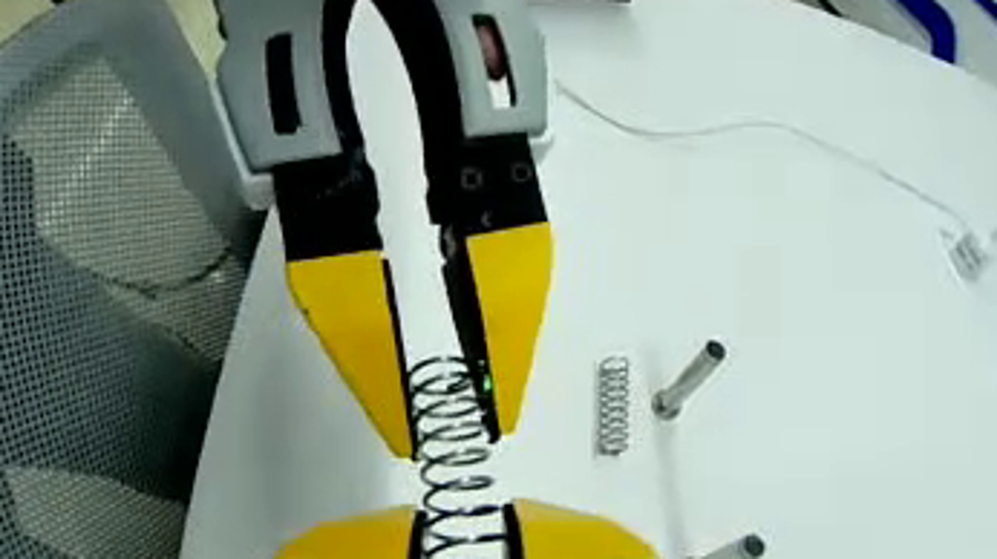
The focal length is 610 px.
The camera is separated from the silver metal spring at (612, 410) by 29.4 centimetres.
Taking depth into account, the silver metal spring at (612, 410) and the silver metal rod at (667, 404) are 3.0 centimetres apart.
